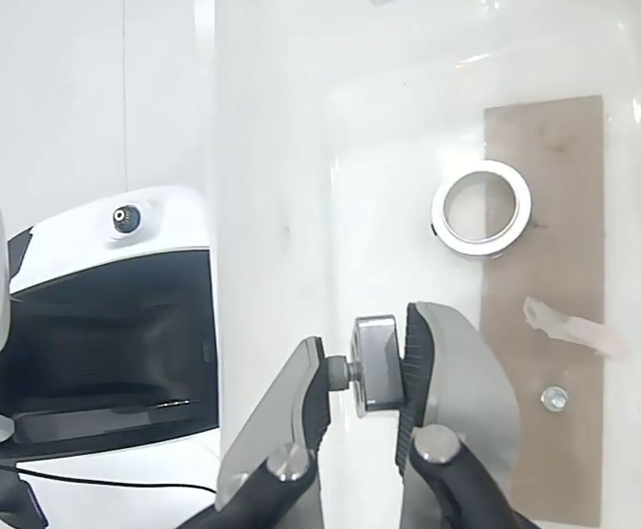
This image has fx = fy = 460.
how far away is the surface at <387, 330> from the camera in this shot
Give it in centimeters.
12.5 centimetres.
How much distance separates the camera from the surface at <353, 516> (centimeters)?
24.0 centimetres.
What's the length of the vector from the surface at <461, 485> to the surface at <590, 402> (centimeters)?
17.4 centimetres.
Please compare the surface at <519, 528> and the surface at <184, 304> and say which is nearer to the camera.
The surface at <519, 528>.
